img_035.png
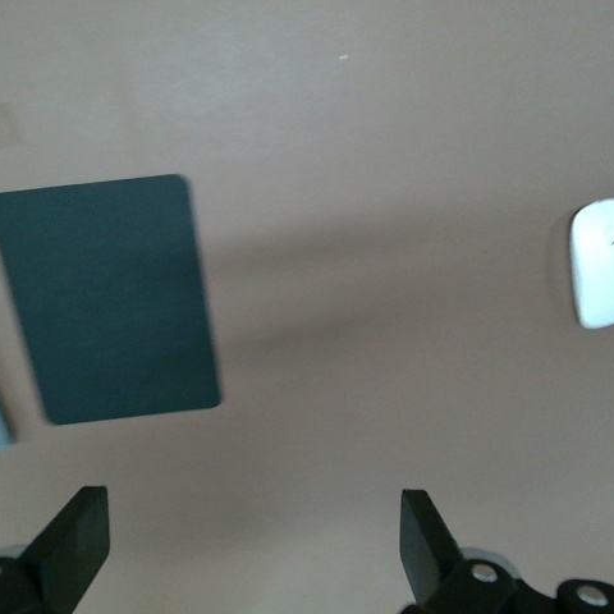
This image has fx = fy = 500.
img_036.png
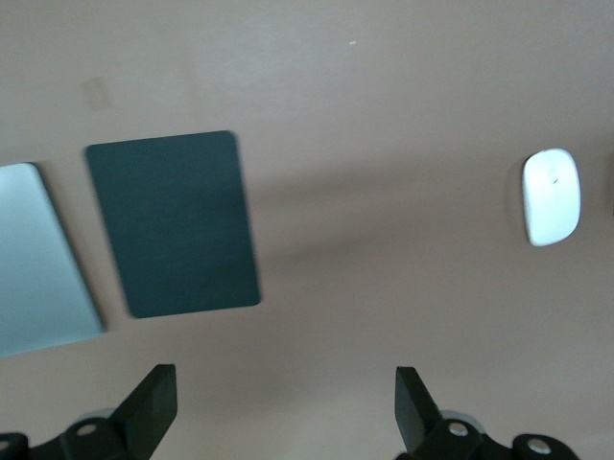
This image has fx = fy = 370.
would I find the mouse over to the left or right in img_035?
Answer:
right
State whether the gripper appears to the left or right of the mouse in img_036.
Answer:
left
